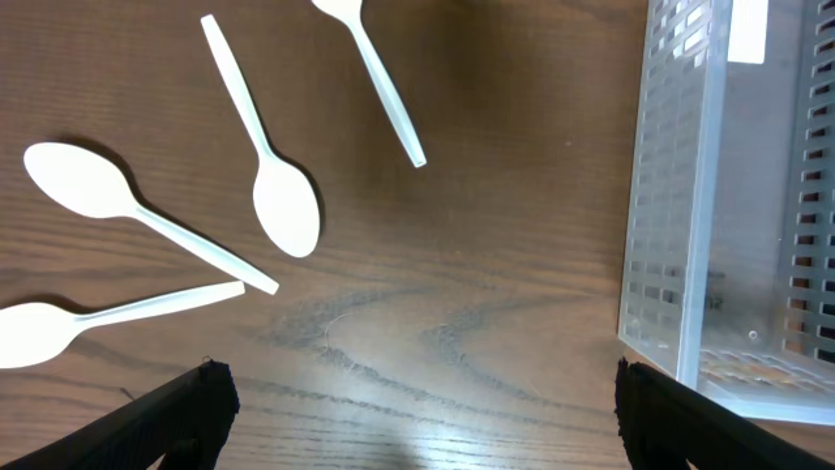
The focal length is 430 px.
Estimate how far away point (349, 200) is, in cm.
27.7
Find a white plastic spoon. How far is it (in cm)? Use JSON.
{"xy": [39, 327], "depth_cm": 26.9}
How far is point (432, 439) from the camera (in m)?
0.279
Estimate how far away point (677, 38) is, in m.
0.235
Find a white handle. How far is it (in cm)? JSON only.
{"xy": [196, 243], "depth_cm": 27.3}
